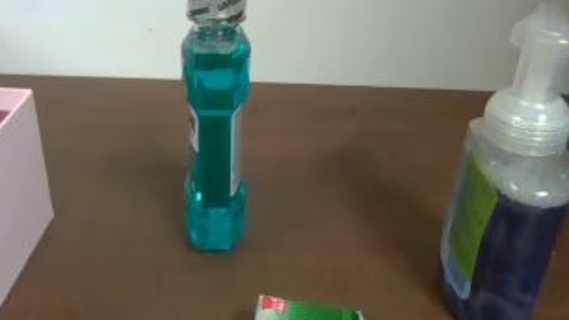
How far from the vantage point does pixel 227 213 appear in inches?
14.74

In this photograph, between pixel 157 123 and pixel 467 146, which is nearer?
pixel 467 146

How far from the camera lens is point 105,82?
2.006 feet

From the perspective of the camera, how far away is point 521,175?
0.962 feet

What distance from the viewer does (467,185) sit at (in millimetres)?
322

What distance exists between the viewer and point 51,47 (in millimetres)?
607

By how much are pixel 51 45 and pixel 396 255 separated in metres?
0.412

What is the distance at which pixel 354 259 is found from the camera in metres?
0.390

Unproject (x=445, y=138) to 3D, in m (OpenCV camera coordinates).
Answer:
(0.147, -0.019, 0.545)

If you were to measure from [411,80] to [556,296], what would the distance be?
321mm

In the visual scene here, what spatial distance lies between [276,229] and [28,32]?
13.90 inches

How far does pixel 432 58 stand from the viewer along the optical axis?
0.625m

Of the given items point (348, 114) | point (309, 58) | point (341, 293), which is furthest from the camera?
point (309, 58)

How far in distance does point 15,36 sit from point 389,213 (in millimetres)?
412

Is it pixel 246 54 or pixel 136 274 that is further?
pixel 136 274

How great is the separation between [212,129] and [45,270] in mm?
134

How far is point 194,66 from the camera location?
325mm

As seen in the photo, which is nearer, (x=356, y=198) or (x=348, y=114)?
(x=356, y=198)

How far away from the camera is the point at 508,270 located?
31.0 centimetres

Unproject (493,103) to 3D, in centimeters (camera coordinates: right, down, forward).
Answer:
(10.8, -2.9, 30.9)

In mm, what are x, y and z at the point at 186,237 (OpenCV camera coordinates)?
(-64, 51, 400)

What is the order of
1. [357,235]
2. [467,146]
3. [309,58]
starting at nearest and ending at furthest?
[467,146] → [357,235] → [309,58]

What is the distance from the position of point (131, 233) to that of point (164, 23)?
0.268 metres
